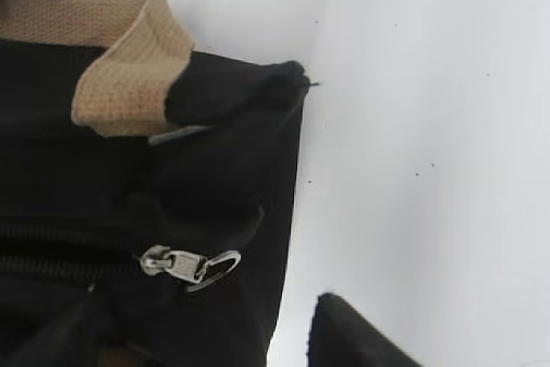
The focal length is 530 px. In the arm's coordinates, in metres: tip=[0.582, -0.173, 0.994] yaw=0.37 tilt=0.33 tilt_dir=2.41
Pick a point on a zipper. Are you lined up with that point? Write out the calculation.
Zipper: pixel (190, 264)
Spot straight below the gripper: (226, 282)
Gap right in the image ~ -0.009 m
Gap up in the image ~ 0.010 m
Image right, in the arm's axes = (cos(yaw), sin(yaw)) = (cos(0.37), sin(0.37)) = (0.932, 0.362)
Image up, in the arm's axes = (-sin(yaw), cos(yaw)) = (-0.362, 0.932)
Move = gap right * image right + gap up * image up = -0.009 * (0.932, 0.362) + 0.010 * (-0.362, 0.932) = (-0.012, 0.006) m
New position = tip + move = (0.582, -0.173) + (-0.012, 0.006) = (0.570, -0.167) m
Length of the move = sqrt((-0.012)**2 + 0.006**2) = 0.013 m
Lined up (within 0.02 m)? 0.013 < 0.02, so yes
